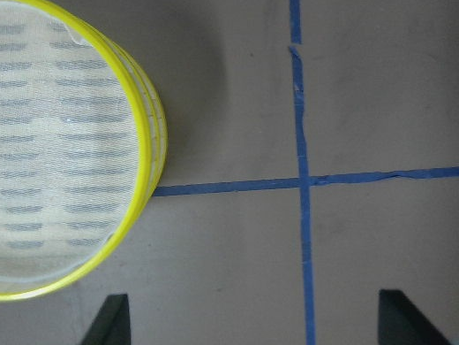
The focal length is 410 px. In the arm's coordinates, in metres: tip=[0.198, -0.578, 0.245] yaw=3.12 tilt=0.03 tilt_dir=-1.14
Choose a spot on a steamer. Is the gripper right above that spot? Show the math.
Steamer: pixel (26, 146)
Spot straight below the gripper: (237, 191)
Offset right in the picture ≈ -0.166 m
Offset up in the picture ≈ 0.055 m
Picture right, in the arm's axes = (cos(yaw), sin(yaw)) = (cos(3.12), sin(3.12)) = (-1.000, 0.022)
Picture up, in the arm's axes = (-sin(yaw), cos(yaw)) = (-0.022, -1.000)
Move = offset right × picture right + offset up × picture up = -0.166 × (-1.000, 0.022) + 0.055 × (-0.022, -1.000) = (0.165, -0.059) m
Target = tip + move = (0.198, -0.578) + (0.165, -0.059) = (0.363, -0.637) m
Length of the move = √(0.165² + (-0.059)²) = 0.175 m
Lined up (within 0.02 m)? 0.175 ≥ 0.02, so no
